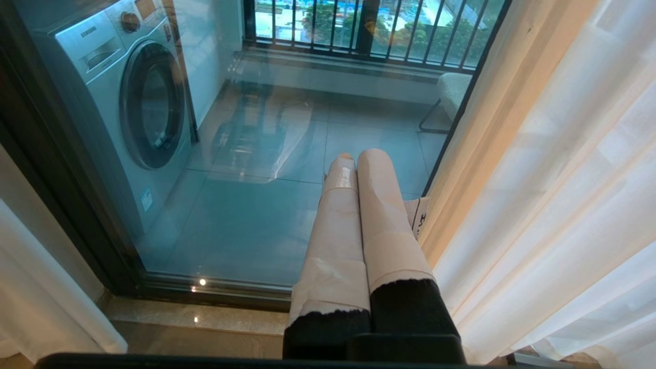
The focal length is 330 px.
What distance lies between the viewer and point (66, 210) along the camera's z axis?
824 mm

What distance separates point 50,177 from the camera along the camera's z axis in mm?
746

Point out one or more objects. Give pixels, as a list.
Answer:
- stone threshold [195, 323]
- washing machine [132, 103]
- beige drape [492, 132]

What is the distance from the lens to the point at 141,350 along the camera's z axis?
41.32 inches

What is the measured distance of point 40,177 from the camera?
74.5 centimetres

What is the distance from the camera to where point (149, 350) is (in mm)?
1051
